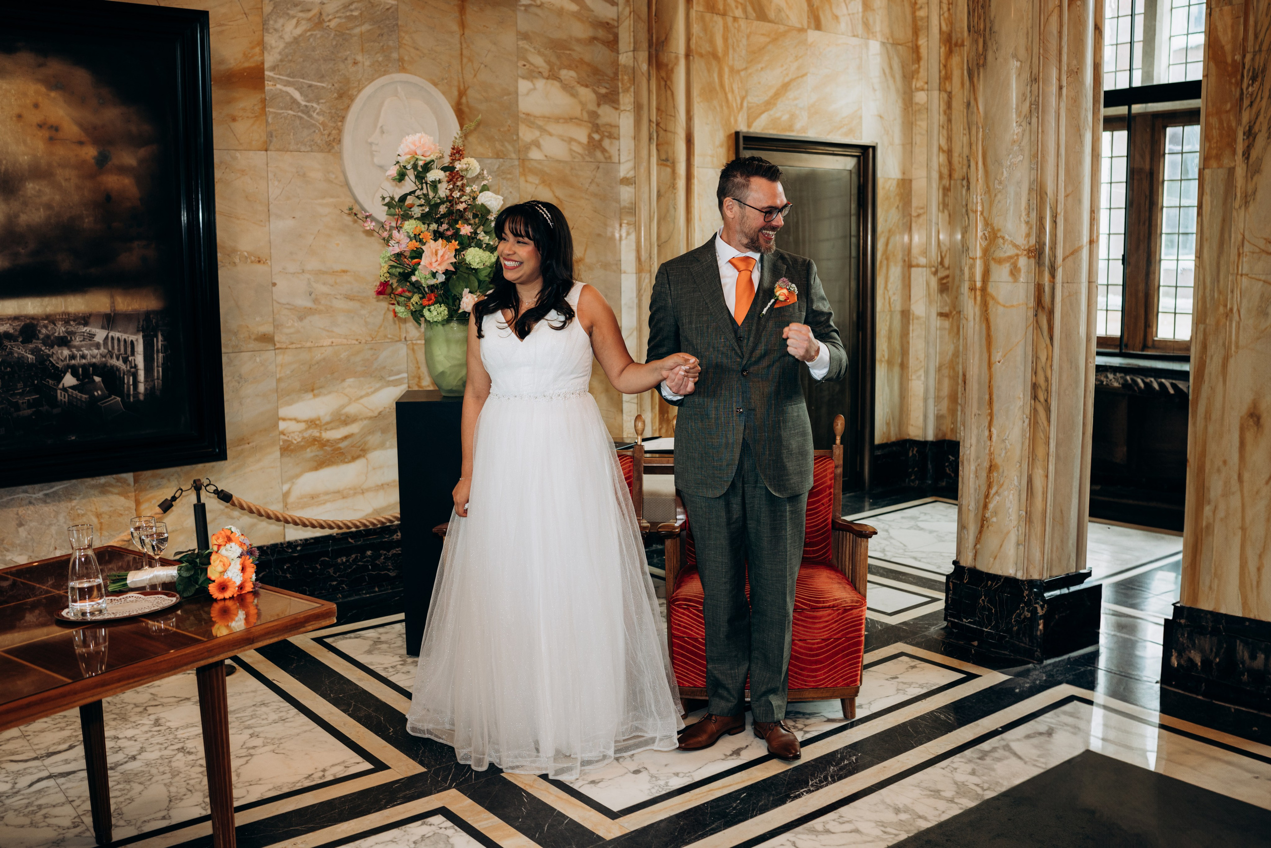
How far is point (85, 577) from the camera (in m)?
2.76
